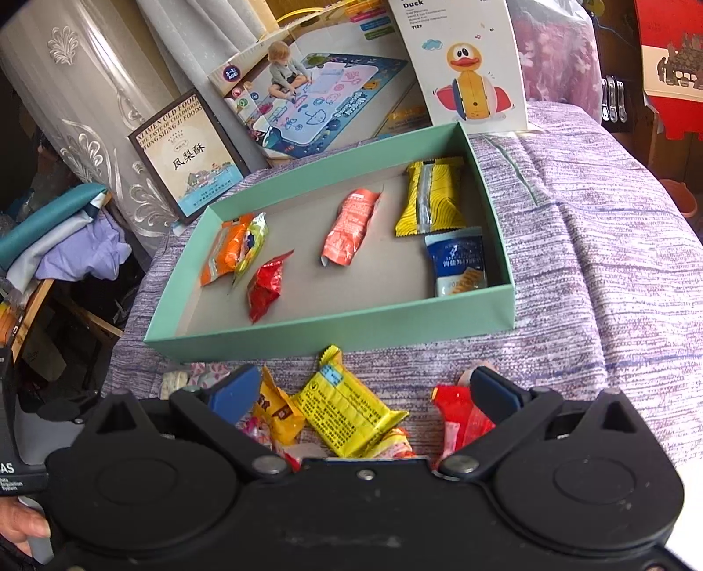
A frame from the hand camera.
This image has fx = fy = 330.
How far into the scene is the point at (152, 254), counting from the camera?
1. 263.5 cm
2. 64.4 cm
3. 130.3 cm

2.

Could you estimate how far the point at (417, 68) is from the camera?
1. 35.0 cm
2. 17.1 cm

1.

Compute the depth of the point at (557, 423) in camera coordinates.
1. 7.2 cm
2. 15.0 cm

1.

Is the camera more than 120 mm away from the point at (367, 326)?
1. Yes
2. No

1.

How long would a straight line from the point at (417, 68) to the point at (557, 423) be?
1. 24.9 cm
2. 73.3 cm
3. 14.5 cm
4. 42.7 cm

4.

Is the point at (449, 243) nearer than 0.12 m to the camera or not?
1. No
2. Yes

1.

